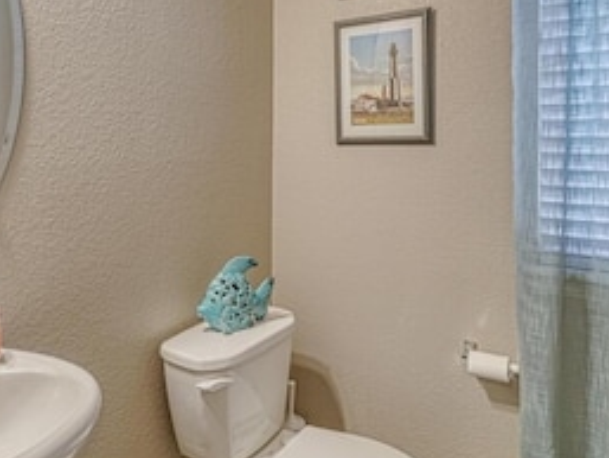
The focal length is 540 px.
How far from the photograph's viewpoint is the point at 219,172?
5.64 ft

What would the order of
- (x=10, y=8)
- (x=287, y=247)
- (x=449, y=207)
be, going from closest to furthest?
(x=10, y=8) < (x=449, y=207) < (x=287, y=247)

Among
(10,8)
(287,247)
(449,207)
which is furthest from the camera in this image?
(287,247)

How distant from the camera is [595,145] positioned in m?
1.44

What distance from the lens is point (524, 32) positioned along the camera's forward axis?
4.76 feet

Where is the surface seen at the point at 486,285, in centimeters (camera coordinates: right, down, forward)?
(50, 14, 168)

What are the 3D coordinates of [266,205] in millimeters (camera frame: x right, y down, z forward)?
(-151, -105, 1973)

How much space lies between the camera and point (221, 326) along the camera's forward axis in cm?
159

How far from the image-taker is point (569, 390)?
1.59m

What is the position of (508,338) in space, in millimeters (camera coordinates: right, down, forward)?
(549, 276, 1670)

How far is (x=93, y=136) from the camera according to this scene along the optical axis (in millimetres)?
1280

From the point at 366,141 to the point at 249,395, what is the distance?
0.83 m

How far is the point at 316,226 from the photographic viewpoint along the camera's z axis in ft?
6.33

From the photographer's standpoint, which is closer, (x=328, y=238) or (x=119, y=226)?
(x=119, y=226)

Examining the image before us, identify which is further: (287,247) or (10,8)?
(287,247)

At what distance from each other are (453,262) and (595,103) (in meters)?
0.58

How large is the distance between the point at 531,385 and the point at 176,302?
3.19ft

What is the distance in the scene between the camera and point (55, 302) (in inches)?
49.3

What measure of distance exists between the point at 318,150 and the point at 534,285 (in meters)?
0.76

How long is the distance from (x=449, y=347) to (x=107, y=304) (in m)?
1.01

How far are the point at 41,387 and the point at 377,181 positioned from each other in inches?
44.6

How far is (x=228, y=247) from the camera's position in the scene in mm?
1807

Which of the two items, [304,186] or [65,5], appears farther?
[304,186]
